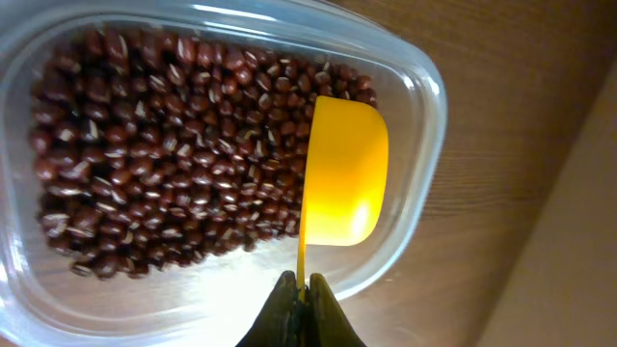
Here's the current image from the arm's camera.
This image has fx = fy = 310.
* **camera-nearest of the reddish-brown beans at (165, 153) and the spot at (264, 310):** The spot at (264, 310).
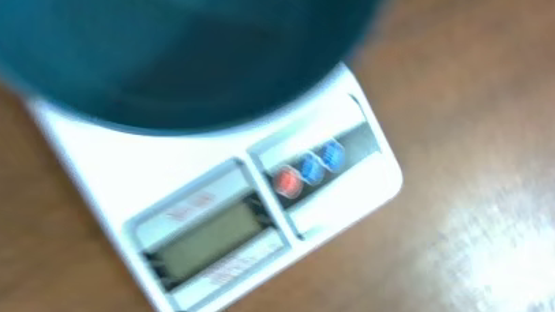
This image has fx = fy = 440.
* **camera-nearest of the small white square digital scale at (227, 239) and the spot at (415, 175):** The small white square digital scale at (227, 239).
